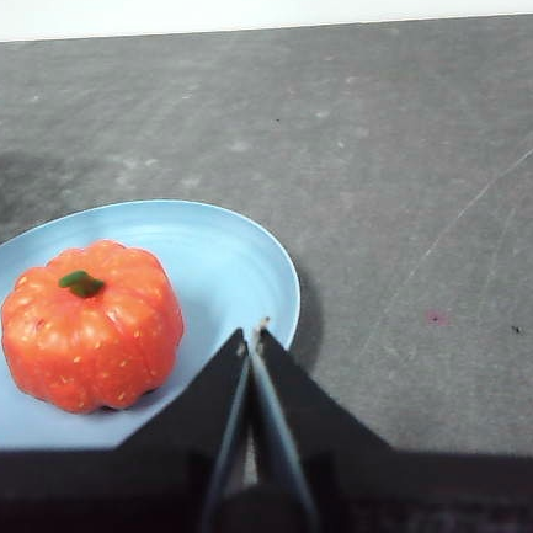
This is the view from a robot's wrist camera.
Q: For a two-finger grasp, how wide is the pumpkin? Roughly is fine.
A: Best guess: 75 mm.
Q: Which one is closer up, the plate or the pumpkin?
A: Pretty sure it's the pumpkin.
